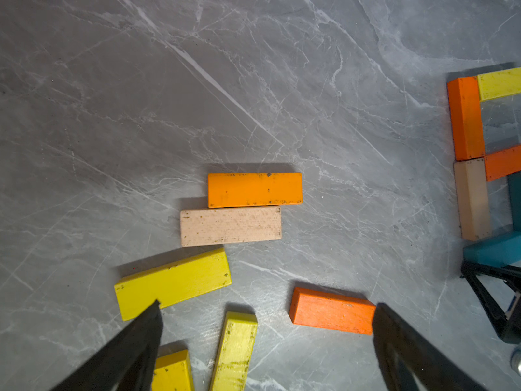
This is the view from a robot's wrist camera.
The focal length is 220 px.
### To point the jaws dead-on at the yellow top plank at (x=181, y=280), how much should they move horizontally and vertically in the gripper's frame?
Left 74 millimeters, down 58 millimeters

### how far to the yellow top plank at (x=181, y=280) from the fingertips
119 millimeters

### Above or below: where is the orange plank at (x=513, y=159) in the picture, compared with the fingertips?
Above

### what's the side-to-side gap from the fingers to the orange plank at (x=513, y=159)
Right 304 millimeters

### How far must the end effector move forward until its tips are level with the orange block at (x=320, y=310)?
79 millimeters

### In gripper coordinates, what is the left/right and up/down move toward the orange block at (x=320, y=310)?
Right 50 millimeters, down 104 millimeters

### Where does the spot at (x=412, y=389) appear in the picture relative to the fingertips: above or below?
Below

